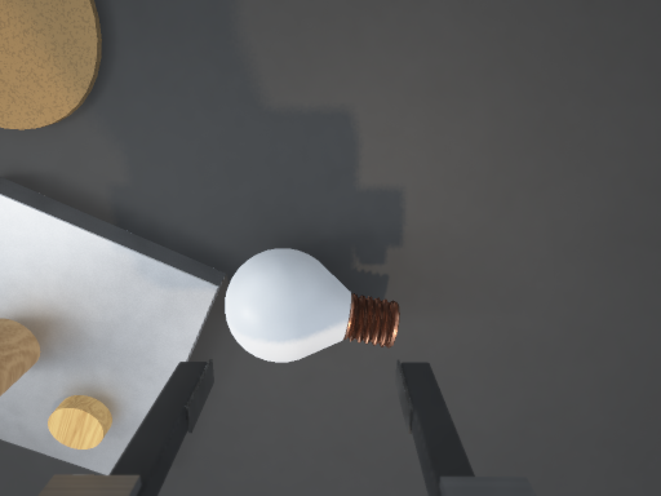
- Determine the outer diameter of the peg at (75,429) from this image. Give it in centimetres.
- approx. 3.4 centimeters
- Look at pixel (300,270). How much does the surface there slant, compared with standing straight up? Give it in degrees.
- approx. 21 deg
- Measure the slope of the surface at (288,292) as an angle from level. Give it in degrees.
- approx. 43 deg
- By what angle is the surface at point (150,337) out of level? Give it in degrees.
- approx. 0 deg
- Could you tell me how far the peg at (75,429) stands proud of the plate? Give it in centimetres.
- approx. 1.1 centimeters
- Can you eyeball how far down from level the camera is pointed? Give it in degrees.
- approx. 68 deg
